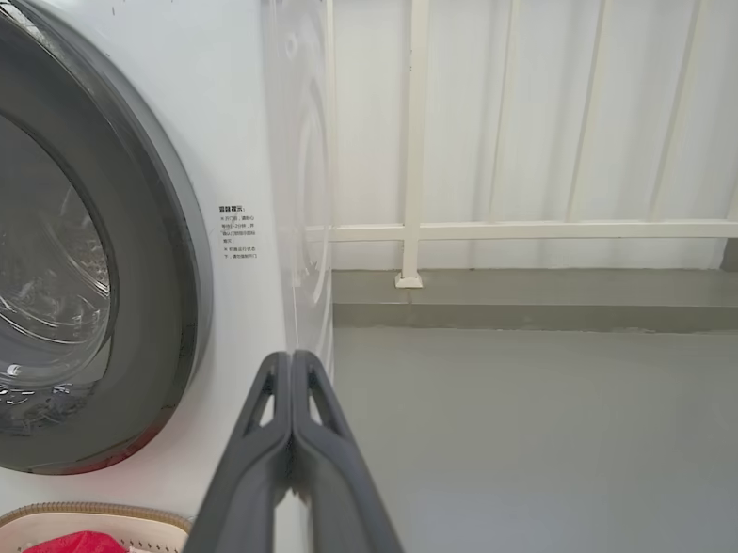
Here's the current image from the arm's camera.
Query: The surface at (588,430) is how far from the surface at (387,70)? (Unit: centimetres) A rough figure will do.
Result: Roughly 91 cm.
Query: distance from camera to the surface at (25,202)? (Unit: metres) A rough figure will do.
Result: Roughly 0.40 m.
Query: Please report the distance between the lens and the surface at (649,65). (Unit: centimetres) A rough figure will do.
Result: Roughly 126 cm.
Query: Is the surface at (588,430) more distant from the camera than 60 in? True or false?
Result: False.
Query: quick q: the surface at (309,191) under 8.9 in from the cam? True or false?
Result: False.
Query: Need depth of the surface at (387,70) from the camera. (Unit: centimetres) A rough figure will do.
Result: Roughly 122 cm.
